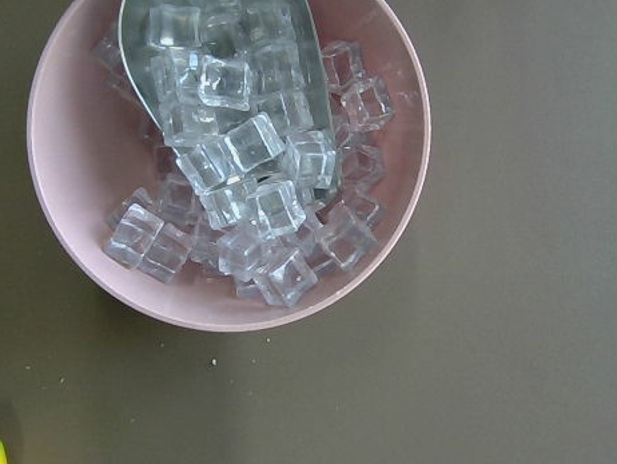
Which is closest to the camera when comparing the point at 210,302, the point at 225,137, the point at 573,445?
the point at 225,137

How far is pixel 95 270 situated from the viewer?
306 millimetres

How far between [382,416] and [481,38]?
0.832 ft

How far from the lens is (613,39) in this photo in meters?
0.399

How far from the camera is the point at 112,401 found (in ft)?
1.310

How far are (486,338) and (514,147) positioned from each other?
4.92 inches

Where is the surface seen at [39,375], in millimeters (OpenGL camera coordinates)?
(-174, -92, -400)

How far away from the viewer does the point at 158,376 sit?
0.399 meters

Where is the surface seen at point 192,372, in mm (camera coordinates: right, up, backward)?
(-74, -90, -399)

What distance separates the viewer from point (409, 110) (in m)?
0.323

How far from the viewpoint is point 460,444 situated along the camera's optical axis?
0.396 meters

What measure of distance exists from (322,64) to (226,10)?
59mm

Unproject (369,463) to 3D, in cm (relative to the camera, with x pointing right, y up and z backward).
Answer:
(3.9, -14.8, -39.6)

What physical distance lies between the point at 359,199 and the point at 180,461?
0.209 metres

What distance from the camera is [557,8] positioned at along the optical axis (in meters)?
0.400

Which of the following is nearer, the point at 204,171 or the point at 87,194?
the point at 204,171

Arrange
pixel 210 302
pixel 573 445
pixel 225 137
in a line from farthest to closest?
1. pixel 573 445
2. pixel 210 302
3. pixel 225 137

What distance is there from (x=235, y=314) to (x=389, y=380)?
0.420ft

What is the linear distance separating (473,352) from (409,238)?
84 mm

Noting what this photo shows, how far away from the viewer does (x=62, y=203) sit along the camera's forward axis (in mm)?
316

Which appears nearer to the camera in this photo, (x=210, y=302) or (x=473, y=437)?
(x=210, y=302)

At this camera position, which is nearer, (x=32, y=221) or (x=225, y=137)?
(x=225, y=137)

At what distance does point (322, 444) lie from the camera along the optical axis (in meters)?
0.397
